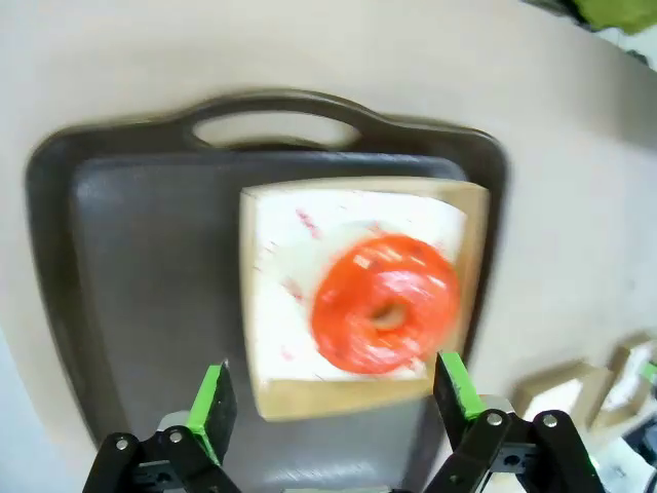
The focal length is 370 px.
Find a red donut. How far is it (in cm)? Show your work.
Pixel: (386, 300)
Endpoints: (312, 332), (455, 273)
Size in pixels = √((455 − 312)² + (332 − 273)²) = 155 px
Real size ≈ 9.0 cm
Depth = focal length × real size / size in pixels = 370 × 9.0 / 155 = 21.5 cm
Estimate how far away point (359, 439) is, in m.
0.29
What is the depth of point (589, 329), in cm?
32.5
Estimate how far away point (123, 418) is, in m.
0.24
